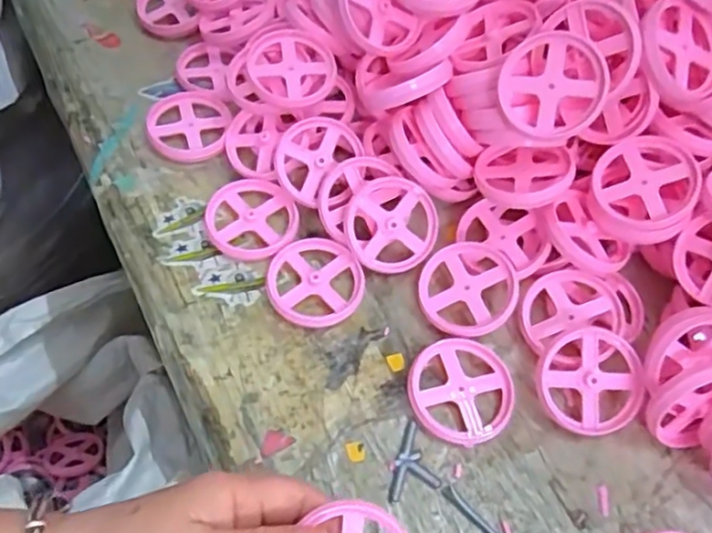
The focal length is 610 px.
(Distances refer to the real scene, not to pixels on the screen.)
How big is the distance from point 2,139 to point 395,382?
52.0 centimetres

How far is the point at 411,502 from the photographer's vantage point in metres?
0.35

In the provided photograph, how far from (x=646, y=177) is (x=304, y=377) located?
0.856 feet

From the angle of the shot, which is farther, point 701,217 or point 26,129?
point 26,129

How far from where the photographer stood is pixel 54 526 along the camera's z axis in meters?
0.27

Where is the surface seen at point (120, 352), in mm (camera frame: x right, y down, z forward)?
(-219, 80, 571)

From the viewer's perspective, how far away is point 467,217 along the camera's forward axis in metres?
0.45

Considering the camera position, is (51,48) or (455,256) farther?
(51,48)

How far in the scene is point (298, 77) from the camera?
0.46m

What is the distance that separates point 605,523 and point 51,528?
11.41 inches

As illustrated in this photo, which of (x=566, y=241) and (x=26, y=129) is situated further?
(x=26, y=129)

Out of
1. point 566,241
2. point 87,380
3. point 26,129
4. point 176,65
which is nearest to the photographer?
point 566,241

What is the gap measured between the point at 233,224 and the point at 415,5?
20.0cm

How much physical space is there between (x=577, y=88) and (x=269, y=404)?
27.2 cm

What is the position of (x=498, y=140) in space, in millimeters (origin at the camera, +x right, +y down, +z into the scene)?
(97, -86, 418)

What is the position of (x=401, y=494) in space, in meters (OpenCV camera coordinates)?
(0.026, 0.130, 0.350)

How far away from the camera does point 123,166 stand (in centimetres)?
46.0

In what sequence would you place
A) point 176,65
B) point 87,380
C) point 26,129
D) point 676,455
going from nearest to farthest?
point 676,455
point 176,65
point 87,380
point 26,129

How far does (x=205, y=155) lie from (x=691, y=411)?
37.3 centimetres

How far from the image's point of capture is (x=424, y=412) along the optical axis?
373mm

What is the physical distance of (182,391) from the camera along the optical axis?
0.37 m

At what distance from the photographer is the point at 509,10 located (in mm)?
443

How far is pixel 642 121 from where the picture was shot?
1.305ft
